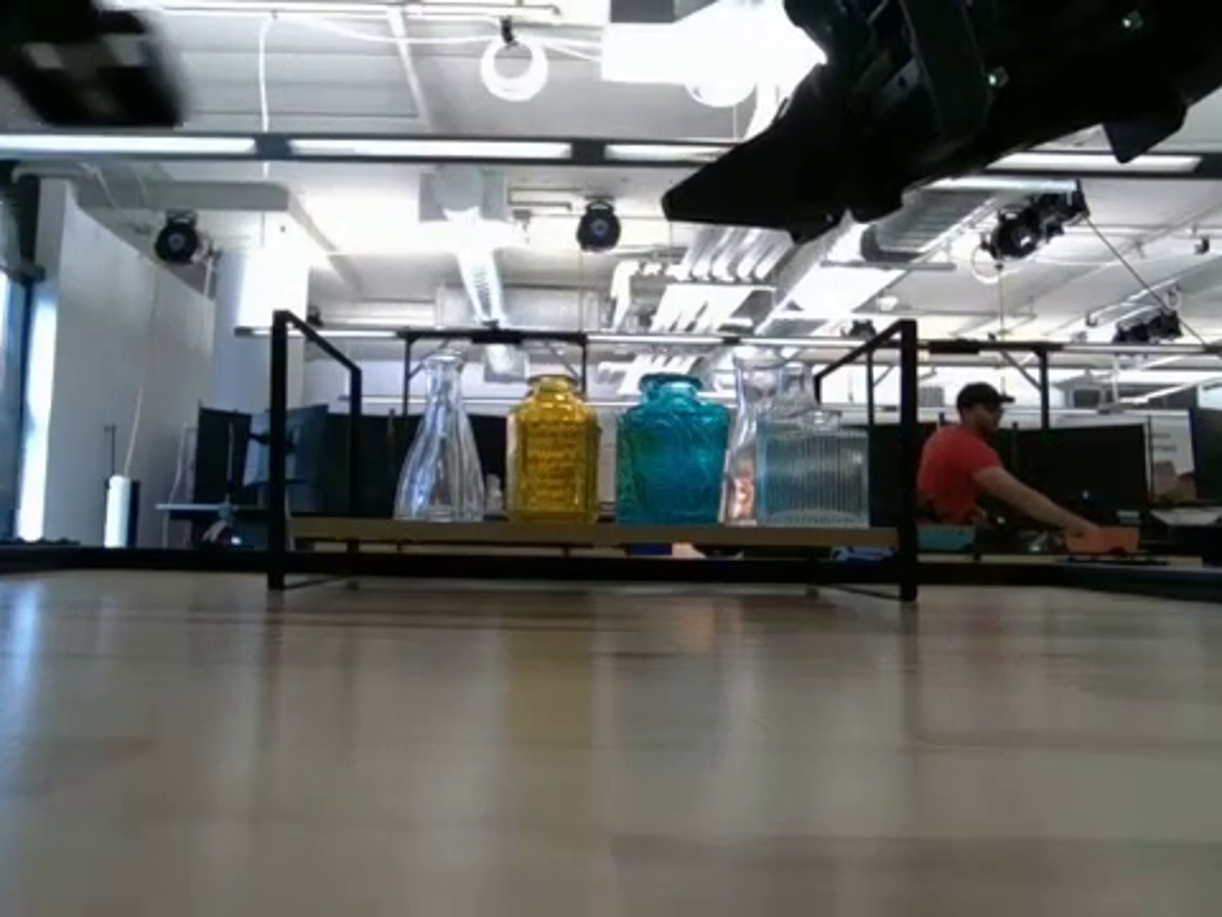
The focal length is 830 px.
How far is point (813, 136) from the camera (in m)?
0.350
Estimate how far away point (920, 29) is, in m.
0.272
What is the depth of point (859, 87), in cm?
34.1
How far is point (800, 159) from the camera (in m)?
0.352
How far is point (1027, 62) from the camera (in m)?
0.336
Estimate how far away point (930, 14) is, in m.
0.271
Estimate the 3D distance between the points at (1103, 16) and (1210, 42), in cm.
5.2
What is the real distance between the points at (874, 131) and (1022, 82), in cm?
6.8
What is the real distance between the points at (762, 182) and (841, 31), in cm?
8.0
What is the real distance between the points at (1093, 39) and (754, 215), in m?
0.146
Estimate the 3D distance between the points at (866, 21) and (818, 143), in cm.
5.7
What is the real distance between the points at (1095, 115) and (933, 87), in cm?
13.8
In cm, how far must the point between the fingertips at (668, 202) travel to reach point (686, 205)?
0.9
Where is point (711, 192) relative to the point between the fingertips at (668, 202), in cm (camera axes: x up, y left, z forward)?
0.2, -1.7, -0.9
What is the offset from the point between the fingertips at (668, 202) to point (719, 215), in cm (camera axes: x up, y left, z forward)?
-0.6, -2.2, -0.1
